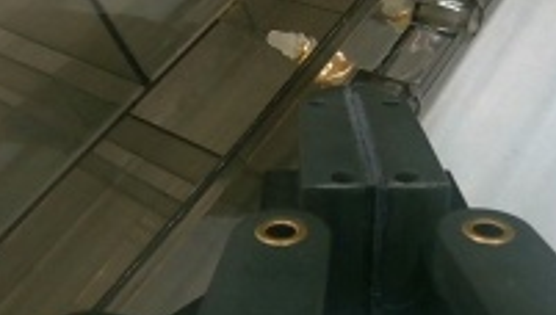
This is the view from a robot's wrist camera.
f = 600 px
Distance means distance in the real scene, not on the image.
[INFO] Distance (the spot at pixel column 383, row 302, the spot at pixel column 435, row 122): 0.097 m
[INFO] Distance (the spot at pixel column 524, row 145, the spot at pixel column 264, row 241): 0.107 m
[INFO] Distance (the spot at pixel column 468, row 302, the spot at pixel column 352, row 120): 0.040 m
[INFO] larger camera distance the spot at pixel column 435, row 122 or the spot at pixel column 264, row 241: The spot at pixel column 435, row 122
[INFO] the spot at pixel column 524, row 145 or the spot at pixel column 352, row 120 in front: The spot at pixel column 352, row 120
